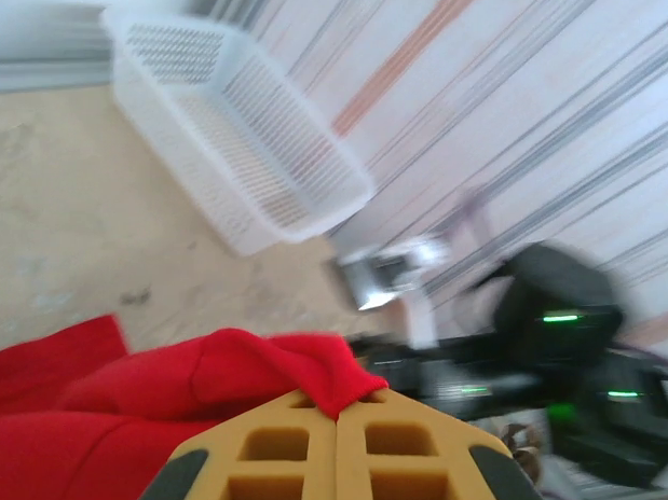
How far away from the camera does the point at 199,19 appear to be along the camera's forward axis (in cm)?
57.7

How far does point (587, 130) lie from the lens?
534 mm

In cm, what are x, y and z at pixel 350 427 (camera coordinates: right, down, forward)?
(0.3, 2.9, 7.0)

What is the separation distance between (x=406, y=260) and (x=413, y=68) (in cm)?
42.7

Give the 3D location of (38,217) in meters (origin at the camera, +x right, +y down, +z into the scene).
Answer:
(-0.283, -0.031, 0.396)

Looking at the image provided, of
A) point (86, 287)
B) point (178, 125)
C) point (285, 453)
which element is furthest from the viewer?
point (178, 125)

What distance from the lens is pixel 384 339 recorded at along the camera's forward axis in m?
0.279

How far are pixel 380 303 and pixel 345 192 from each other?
404mm

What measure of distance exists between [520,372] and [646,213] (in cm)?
41.5

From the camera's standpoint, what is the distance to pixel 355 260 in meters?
0.264

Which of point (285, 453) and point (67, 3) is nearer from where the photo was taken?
point (285, 453)

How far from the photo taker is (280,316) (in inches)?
20.62

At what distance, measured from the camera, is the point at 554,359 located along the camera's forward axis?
25.7 cm

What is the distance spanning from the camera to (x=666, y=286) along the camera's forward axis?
56.5 centimetres

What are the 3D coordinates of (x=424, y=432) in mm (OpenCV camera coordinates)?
(15, 31, 71)

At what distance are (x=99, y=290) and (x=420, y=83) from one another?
19.13 inches

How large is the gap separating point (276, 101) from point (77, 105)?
28.1cm

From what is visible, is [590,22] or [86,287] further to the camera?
[590,22]

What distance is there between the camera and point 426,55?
57.7cm

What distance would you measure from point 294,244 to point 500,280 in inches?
15.14

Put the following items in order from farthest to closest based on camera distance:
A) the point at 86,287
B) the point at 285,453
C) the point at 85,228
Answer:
the point at 85,228 > the point at 86,287 > the point at 285,453

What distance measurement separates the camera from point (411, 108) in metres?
0.615

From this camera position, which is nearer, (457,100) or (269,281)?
(269,281)
